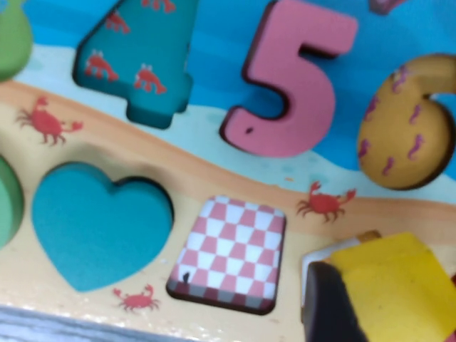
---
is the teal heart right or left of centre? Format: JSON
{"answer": "left"}
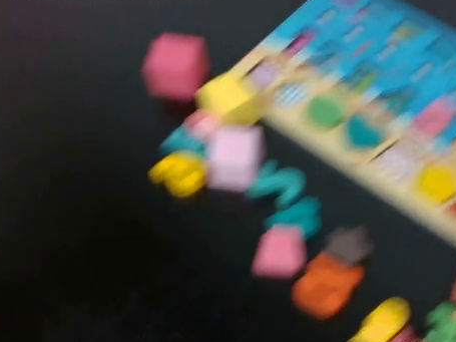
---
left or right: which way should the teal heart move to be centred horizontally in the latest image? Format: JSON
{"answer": "left"}
